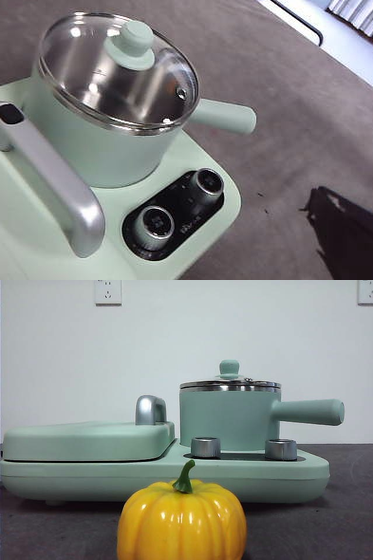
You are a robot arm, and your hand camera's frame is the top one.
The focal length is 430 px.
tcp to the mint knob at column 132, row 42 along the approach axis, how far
26.8 cm
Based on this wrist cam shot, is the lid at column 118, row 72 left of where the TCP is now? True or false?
true
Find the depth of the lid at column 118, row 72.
37.6 cm
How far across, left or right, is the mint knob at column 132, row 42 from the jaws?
left 1.8 cm
